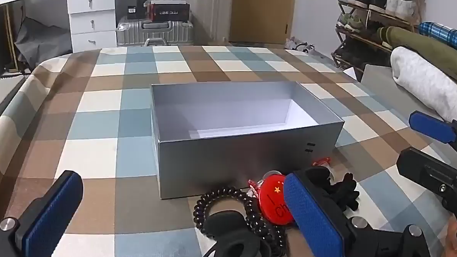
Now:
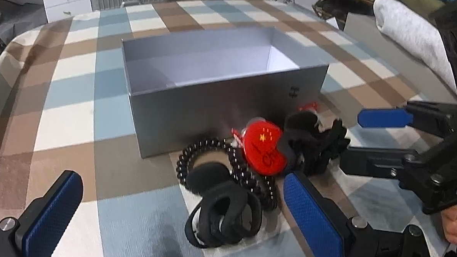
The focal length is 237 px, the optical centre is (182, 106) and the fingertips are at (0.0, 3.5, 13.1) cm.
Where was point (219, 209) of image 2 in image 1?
[232, 254]
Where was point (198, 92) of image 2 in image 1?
[220, 144]
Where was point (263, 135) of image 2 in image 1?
[277, 188]
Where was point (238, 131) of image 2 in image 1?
[255, 182]
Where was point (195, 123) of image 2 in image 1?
[215, 172]
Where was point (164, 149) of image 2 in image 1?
[184, 193]
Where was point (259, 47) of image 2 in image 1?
[279, 101]
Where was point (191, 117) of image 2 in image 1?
[211, 167]
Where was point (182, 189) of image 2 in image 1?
[197, 232]
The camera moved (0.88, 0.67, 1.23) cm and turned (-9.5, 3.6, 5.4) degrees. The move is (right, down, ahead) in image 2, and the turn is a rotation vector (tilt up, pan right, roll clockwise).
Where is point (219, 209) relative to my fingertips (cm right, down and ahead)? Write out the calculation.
In image 1: (232, 254)
Lens distortion: too large to triangulate
Depth by eye ≈ 12.5 cm
Right of the camera ≈ 2.1 cm
Down from the camera ≈ 5.9 cm
From the fingertips = (right, down, depth) - fingertips = (2.1, 5.9, 12.5) - (0.0, 3.5, 13.1) = (2.1, 2.4, -0.6) cm
Is that point where the fingertips would close? no
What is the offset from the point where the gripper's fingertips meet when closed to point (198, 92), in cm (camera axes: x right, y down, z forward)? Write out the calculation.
In image 1: (220, 144)
Lens distortion: too large to triangulate
Depth by eye ≈ 16.3 cm
Right of the camera = (x - centre x) · depth / focal length = (198 - 182) · 16.3 / 237 = 1.1 cm
Down from the camera = (y - centre y) · depth / focal length = (92 - 106) · 16.3 / 237 = -1.0 cm
From the fingertips = (right, down, depth) - fingertips = (1.1, -1.0, 16.3) - (0.0, 3.5, 13.1) = (1.1, -4.5, 3.2) cm
Is that point where the fingertips would close? no
